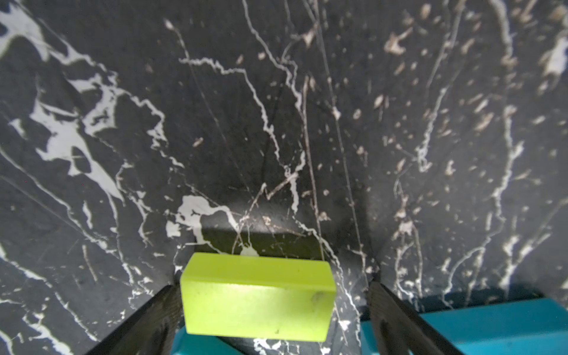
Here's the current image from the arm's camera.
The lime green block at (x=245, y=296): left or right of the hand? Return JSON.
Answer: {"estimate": "left"}
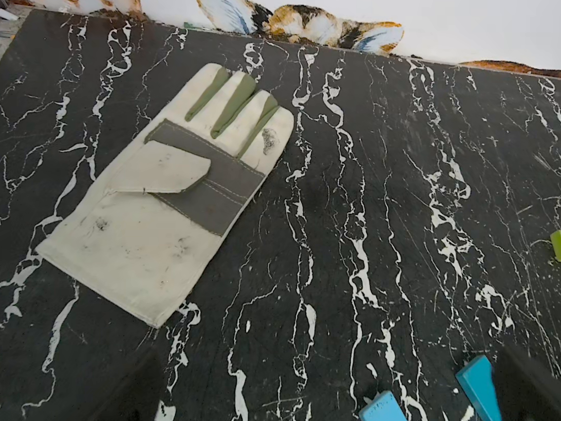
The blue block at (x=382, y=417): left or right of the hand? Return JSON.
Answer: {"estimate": "right"}
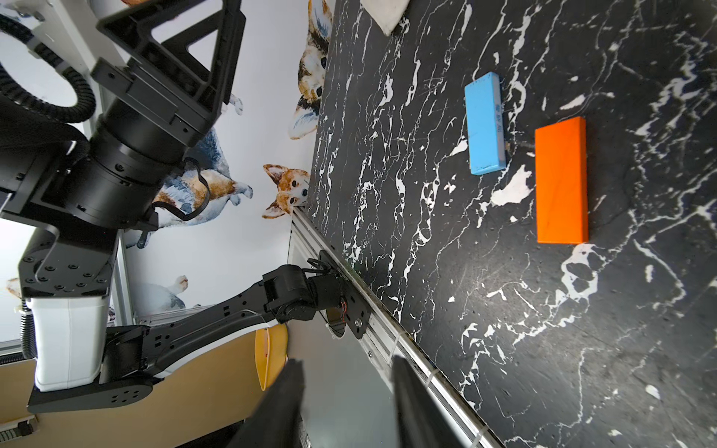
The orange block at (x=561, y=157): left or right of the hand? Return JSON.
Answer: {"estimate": "right"}
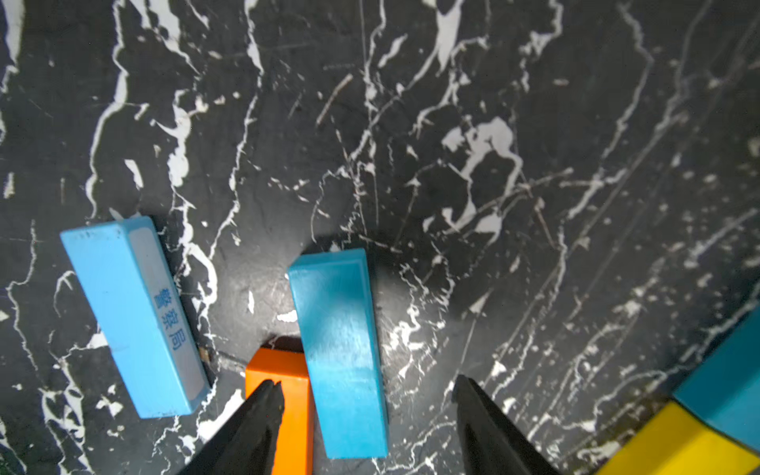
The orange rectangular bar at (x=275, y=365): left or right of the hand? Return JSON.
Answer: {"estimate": "left"}
